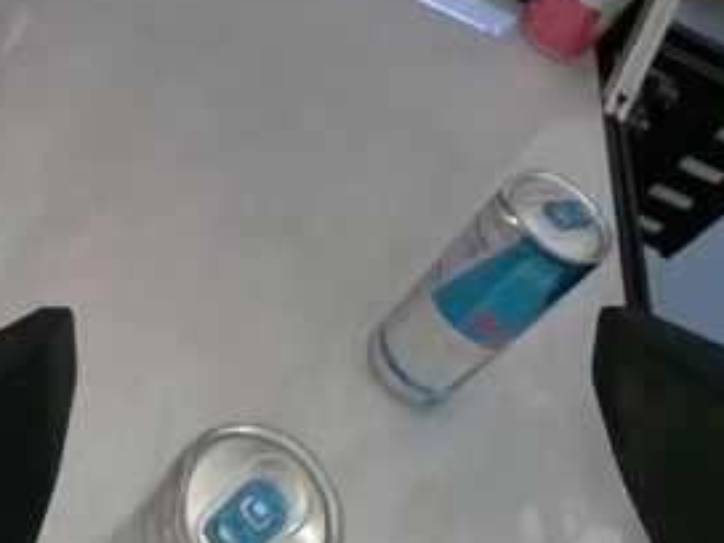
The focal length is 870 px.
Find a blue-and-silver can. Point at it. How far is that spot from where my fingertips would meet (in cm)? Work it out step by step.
Where the fingertips would meet: at (327, 343), depth ≈ 11.0 cm
Blue-and-silver can: at (533, 246), depth ≈ 35.5 cm
Ahead = object depth - fingertip depth = 35.5 - 11.0 = 24.5 cm
Right of the fingertips ≈ 10.8 cm
Down from the fingertips ≈ 0.3 cm
Total distance = sqrt(ahead^2 + right^2 + down^2) = sqrt(24.5^2 + 10.8^2 + 0.3^2) = 26.8 cm
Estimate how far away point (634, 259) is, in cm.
59.6
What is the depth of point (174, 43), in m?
0.56
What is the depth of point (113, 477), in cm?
36.3
